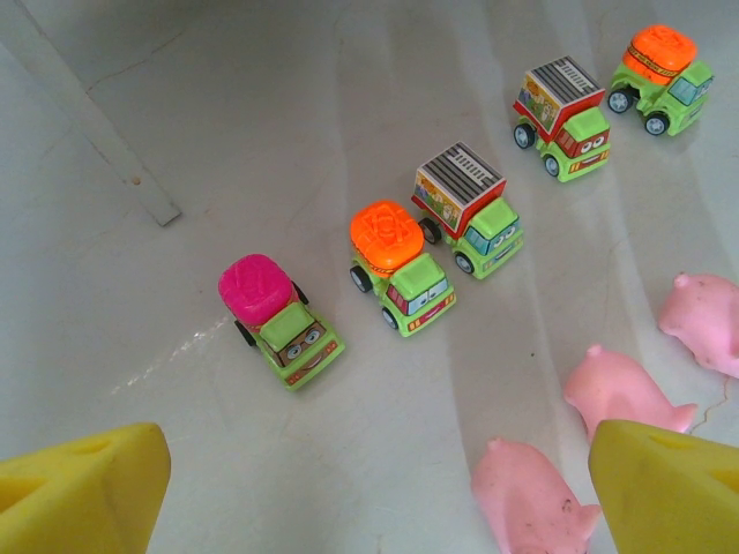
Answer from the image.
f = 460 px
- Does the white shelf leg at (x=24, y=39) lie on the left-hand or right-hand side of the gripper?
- Left, as far as I can tell.
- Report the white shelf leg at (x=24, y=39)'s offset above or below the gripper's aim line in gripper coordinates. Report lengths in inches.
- It's 3.1 in up in the gripper's frame.
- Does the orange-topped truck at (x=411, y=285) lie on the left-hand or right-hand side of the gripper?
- Right, as far as I can tell.
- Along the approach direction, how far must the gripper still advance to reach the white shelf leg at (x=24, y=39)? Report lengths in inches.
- 3.4 in ahead.
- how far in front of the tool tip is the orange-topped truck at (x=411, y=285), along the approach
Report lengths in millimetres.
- 89 mm forward.
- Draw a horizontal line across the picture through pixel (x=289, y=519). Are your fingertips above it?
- Yes.
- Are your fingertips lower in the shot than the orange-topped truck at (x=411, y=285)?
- Yes.
